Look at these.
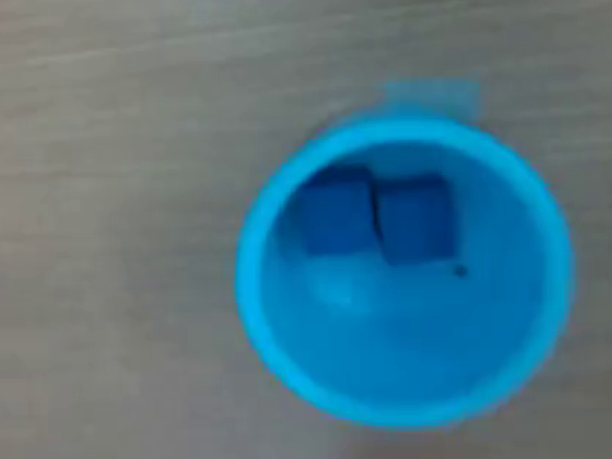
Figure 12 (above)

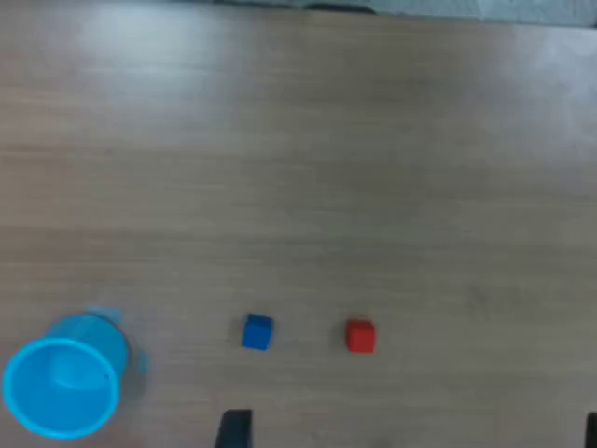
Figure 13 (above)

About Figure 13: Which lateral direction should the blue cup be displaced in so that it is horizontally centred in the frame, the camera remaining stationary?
Right
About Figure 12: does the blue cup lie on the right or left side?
Right
